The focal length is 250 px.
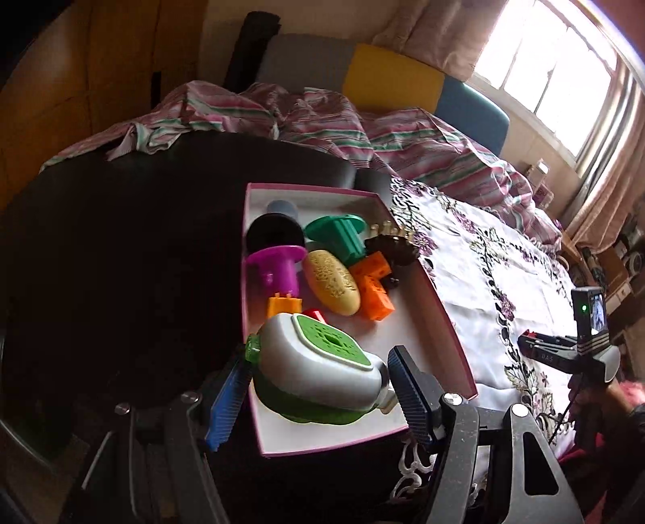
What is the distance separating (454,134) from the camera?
0.67m

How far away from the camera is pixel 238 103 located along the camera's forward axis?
1.706 ft

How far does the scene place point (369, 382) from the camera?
95 millimetres

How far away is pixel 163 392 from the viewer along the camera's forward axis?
156mm

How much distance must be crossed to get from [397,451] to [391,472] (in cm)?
2.0

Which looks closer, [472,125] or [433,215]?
[433,215]

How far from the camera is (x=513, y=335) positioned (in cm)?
29.0

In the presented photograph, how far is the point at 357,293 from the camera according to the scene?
22.4 centimetres

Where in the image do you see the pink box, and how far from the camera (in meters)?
[448,323], 0.222 meters

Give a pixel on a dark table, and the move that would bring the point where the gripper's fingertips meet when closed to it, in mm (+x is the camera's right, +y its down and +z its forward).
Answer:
(121, 262), offset (-227, -57, 86)

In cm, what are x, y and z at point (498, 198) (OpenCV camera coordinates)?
(52.2, -24.6, 55.9)

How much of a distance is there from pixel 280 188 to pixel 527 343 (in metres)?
0.42

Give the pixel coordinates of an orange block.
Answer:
[373,282]

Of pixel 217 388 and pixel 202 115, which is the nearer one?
pixel 217 388

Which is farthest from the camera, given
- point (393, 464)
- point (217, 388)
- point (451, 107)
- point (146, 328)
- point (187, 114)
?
point (451, 107)

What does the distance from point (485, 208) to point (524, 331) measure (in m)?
0.40

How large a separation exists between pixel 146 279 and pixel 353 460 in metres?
0.26

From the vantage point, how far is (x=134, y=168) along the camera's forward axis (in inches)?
13.13

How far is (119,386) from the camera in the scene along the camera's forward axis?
143mm

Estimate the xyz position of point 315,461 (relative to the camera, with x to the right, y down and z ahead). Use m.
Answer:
(-0.003, 0.137, 0.153)

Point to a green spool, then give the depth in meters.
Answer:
(339, 234), 0.257 meters

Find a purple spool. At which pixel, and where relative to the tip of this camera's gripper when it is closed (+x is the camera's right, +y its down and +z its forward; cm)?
(276, 268), offset (-3.7, -4.6, 7.8)

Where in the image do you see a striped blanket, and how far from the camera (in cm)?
(323, 121), 60.3 cm
